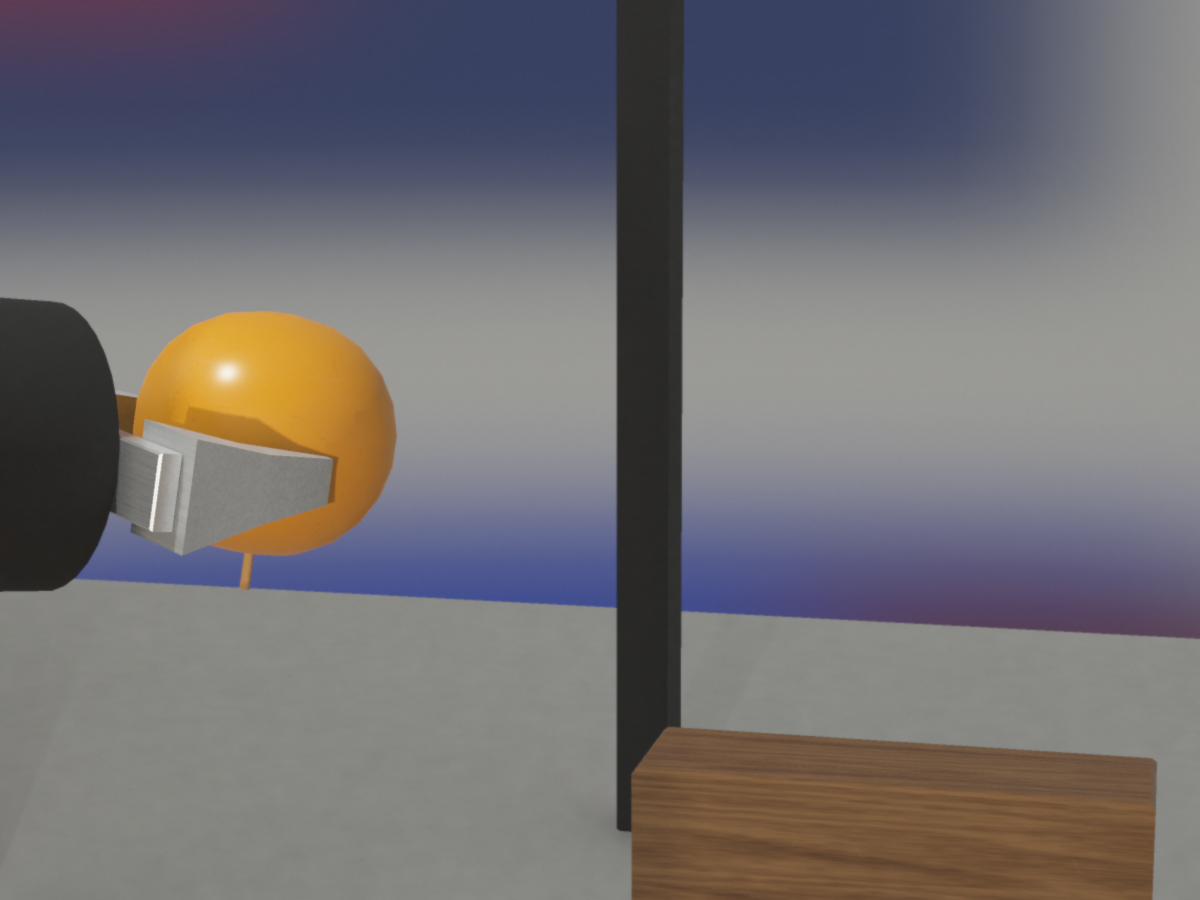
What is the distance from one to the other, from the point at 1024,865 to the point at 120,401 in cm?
127.8

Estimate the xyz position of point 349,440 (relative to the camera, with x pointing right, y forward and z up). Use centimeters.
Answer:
(-6.1, 57.9, 0.2)

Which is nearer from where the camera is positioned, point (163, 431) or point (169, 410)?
point (163, 431)

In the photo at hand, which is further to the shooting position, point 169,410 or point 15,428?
point 169,410

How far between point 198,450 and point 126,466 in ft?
0.068

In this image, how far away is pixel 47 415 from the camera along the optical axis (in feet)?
1.726

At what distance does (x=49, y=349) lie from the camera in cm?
53.4

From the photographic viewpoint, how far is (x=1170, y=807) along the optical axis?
356.1cm

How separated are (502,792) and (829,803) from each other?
1888 millimetres

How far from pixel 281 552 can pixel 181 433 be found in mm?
71

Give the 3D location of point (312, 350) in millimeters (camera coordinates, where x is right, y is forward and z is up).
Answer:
(-70, 581, 24)

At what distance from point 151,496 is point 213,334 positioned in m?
0.068

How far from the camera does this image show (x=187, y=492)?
0.527m

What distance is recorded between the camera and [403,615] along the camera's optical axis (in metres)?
4.771

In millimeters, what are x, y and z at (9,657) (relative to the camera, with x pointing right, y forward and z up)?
(-1101, 4448, -387)

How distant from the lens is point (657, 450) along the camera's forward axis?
334.8 cm

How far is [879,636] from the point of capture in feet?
15.078

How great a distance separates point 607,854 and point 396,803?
39.2 cm

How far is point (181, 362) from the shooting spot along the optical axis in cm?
58.0

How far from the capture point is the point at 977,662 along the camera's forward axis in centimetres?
440.1

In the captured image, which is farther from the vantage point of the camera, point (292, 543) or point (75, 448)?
point (292, 543)
